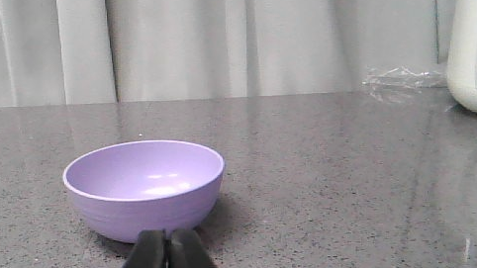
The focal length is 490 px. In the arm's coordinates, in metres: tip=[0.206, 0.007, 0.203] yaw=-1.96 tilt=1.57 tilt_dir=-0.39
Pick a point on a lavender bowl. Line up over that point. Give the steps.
Lavender bowl: at (131, 188)
Where the gripper would land: below the image
Offset right in the image ≈ -0.033 m
Offset up in the image ≈ 0.305 m
Image right, in the arm's axes = (cos(yaw), sin(yaw)) = (cos(-1.96), sin(-1.96)) = (-0.379, -0.925)
Image up, in the arm's axes = (-sin(yaw), cos(yaw)) = (0.925, -0.379)
Move = offset right × image right + offset up × image up = -0.033 × (-0.379, -0.925) + 0.305 × (0.925, -0.379) = (0.295, -0.085) m
New position = tip + move = (0.206, 0.007) + (0.295, -0.085) = (0.501, -0.078) m
Length of the move = √(0.295² + (-0.085)²) = 0.307 m
Lined up before the move (within 0.02 m)? 0.307 ≥ 0.02, so no
